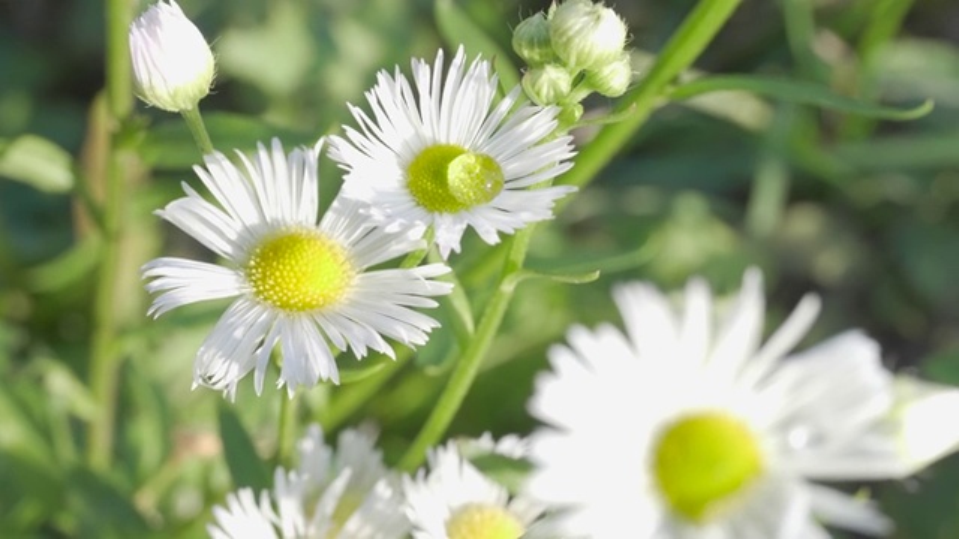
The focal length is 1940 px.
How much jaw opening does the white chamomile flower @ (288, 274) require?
19 mm

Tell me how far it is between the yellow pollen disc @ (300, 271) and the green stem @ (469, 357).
13 mm

